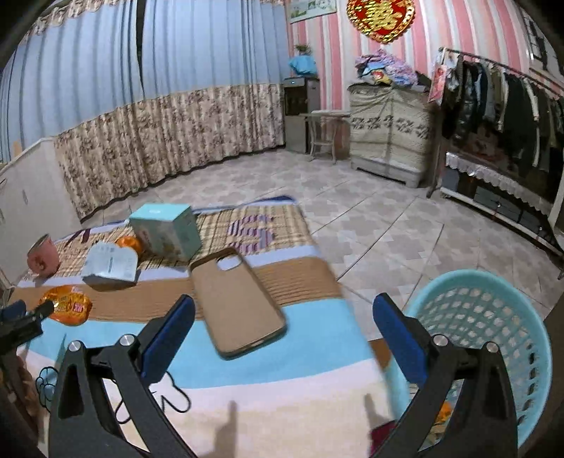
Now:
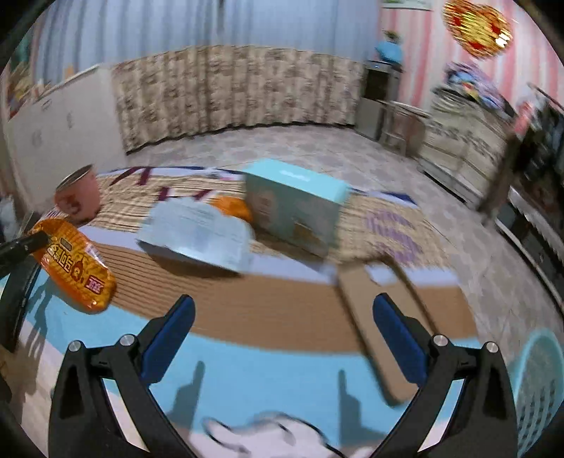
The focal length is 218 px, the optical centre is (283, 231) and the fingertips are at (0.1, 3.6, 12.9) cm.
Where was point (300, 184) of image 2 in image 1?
[156, 216]
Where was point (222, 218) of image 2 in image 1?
[119, 249]
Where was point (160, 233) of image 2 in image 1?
[90, 268]
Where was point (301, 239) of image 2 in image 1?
[170, 253]
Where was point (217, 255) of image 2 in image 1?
[121, 274]
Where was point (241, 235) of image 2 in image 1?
[134, 258]
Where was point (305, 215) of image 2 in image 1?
[163, 235]
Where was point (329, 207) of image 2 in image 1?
[170, 225]
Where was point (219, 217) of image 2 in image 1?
[117, 249]
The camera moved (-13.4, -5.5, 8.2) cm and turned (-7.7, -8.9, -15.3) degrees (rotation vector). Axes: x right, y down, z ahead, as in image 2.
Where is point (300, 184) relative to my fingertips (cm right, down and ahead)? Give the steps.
Same point in image 1: (156, 216)
Lens distortion: too large to triangulate
Depth by eye ≈ 19.7 cm
Right of the camera = (x - centre x) × depth / focal length = (300 - 283) × 19.7 / 218 = 1.5 cm
Down from the camera = (y - centre y) × depth / focal length = (184 - 231) × 19.7 / 218 = -4.2 cm
Offset = (right, down, depth) - fingertips = (1.5, -4.2, 19.7) - (0.1, 3.6, 12.9) = (1.4, -7.8, 6.8) cm
Between the fingers? no
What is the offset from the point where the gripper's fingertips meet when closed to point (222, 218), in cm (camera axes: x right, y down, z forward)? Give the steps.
Same point in image 1: (119, 249)
Lens distortion: too large to triangulate
Depth by eye ≈ 19.9 cm
Right of the camera = (x - centre x) × depth / focal length = (222 - 283) × 19.9 / 218 = -5.6 cm
Down from the camera = (y - centre y) × depth / focal length = (218 - 231) × 19.9 / 218 = -1.2 cm
Offset = (right, down, depth) - fingertips = (-5.6, -1.2, 19.9) - (0.1, 3.6, 12.9) = (-5.7, -4.8, 7.0) cm
Between the fingers? no
